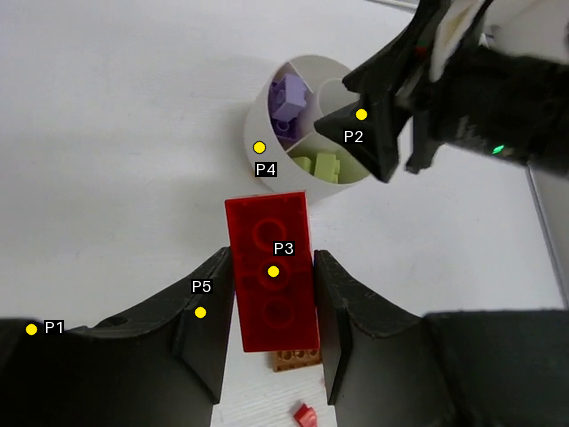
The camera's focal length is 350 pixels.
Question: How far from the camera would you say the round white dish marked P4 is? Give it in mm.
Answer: 360 mm

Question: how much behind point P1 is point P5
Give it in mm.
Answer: 52 mm

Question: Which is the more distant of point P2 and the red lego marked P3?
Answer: point P2

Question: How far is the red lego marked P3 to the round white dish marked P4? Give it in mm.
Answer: 241 mm

